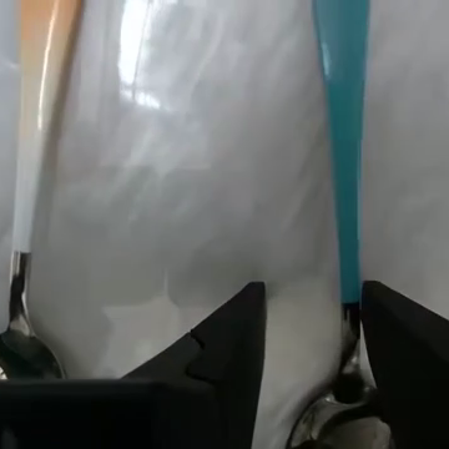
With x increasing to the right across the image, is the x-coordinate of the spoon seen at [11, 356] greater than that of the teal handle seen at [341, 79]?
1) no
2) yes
1
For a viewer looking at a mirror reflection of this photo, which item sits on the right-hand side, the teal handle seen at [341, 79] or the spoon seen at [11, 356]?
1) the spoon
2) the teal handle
1
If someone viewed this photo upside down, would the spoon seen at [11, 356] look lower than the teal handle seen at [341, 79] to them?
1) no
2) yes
1
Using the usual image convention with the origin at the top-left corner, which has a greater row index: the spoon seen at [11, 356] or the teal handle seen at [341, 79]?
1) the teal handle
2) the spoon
2
